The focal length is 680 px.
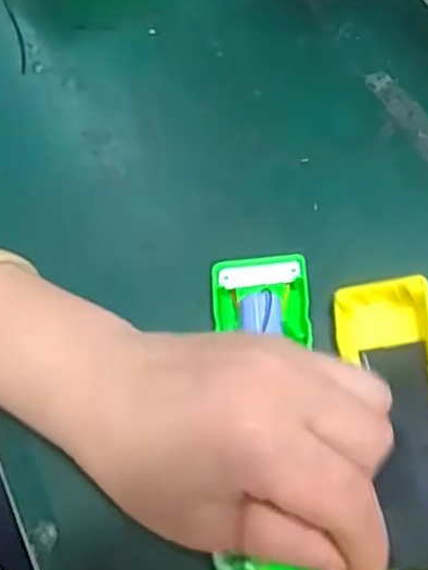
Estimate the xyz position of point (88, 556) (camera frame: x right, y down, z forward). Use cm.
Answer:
(-4.9, 11.0, 30.1)

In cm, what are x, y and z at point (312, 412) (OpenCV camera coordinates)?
(3.2, 4.0, 21.7)

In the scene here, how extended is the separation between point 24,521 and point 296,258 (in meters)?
0.16

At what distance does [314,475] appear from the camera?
21.1cm

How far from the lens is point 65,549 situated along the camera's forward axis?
302 mm

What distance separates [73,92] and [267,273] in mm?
165

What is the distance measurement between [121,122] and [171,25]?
0.07 m

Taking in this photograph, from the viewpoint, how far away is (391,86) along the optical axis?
35.6cm

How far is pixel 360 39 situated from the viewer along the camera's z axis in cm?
37.3

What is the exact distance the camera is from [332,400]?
0.727ft

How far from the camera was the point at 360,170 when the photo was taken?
0.34 m

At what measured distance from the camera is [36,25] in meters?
0.41

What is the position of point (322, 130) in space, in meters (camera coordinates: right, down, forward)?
(0.058, -0.082, 0.355)

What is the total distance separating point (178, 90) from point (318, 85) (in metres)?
0.08

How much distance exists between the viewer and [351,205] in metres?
0.34

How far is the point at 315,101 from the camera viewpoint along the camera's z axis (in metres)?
0.36

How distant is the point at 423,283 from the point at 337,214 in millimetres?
66

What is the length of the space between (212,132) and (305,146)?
0.05 meters
